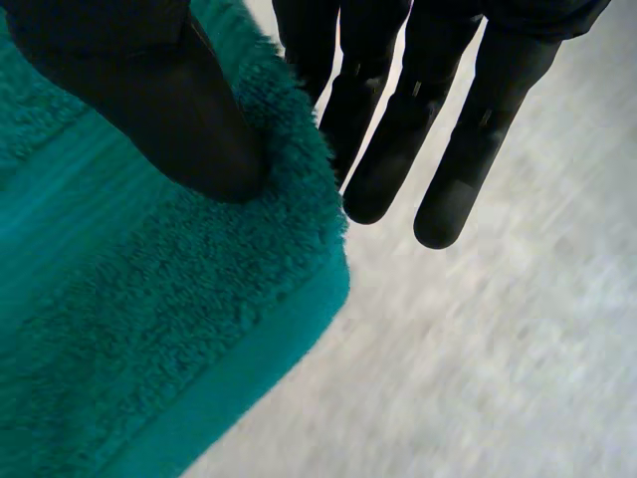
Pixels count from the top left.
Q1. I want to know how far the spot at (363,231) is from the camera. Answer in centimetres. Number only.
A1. 58.6

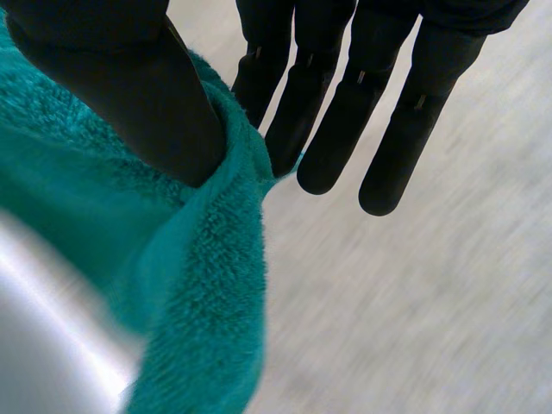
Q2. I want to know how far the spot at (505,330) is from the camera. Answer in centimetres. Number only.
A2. 49.8

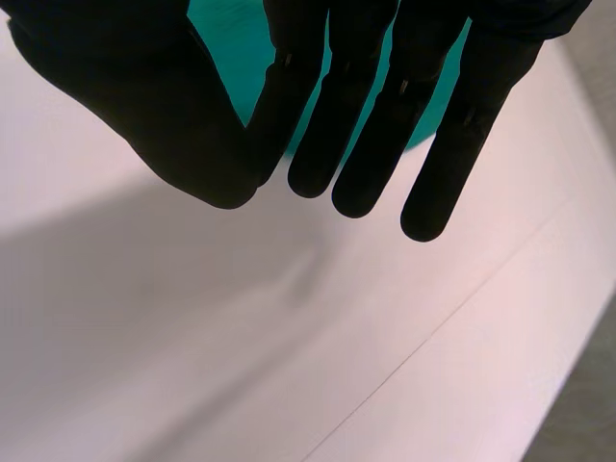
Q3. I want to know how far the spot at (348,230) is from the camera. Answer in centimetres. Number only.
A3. 25.8

